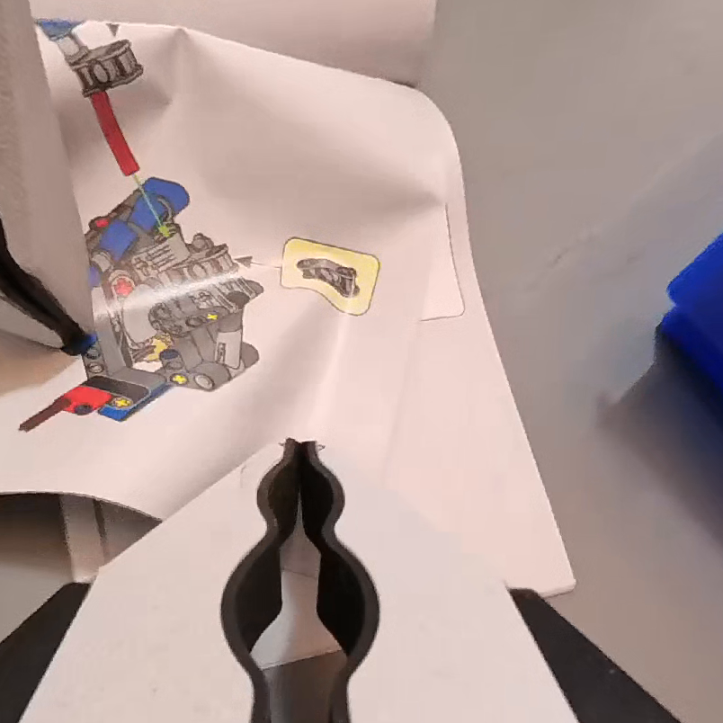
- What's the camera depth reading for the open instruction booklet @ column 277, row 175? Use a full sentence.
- The open instruction booklet @ column 277, row 175 has a depth from the camera of 17.5cm.
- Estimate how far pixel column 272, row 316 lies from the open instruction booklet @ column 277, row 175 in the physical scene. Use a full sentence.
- The distance of the open instruction booklet @ column 277, row 175 from pixel column 272, row 316 is about 3.3cm.
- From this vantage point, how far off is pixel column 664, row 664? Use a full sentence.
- From where the picture was taken, pixel column 664, row 664 is about 15.7cm away.
